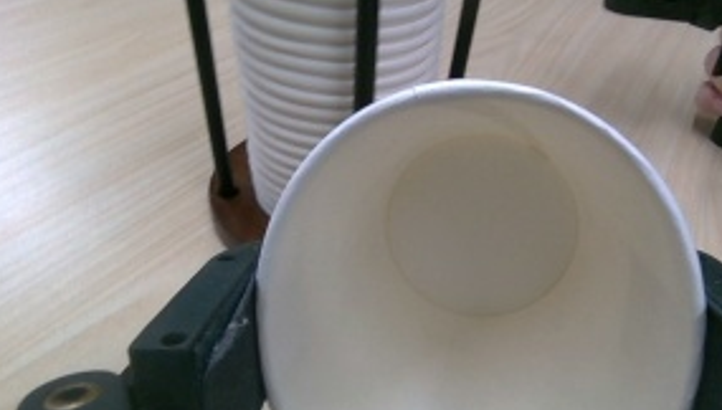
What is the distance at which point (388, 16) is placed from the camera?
164 mm

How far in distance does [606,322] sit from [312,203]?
55 mm

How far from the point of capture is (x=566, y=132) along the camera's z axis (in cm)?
7.9

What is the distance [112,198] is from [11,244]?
4.1cm

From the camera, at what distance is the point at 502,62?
381 millimetres

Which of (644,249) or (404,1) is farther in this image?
(404,1)

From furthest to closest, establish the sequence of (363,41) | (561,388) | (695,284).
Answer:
(363,41) → (561,388) → (695,284)

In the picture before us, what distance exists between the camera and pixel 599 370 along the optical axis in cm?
8.9

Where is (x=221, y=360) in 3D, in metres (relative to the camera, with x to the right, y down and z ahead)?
(-0.018, 0.020, 0.071)

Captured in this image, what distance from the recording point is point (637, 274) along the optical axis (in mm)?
87

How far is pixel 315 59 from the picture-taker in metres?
0.170

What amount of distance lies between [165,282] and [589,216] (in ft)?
0.523

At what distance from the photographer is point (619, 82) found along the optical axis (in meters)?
0.369

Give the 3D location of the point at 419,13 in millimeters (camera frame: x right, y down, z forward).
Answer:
(18, -58, 171)

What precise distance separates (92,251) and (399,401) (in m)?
0.166

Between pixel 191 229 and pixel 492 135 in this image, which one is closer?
pixel 492 135

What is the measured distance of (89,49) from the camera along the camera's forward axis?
348 mm

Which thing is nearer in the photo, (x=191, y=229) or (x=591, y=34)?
(x=191, y=229)

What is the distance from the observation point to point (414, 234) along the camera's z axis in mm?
122

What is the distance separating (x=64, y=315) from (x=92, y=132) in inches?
4.56

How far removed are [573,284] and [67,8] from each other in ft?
1.298

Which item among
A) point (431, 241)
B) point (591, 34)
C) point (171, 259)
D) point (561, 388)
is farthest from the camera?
point (591, 34)

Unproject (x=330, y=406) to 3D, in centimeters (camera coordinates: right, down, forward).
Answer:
(-0.5, 3.3, 8.9)
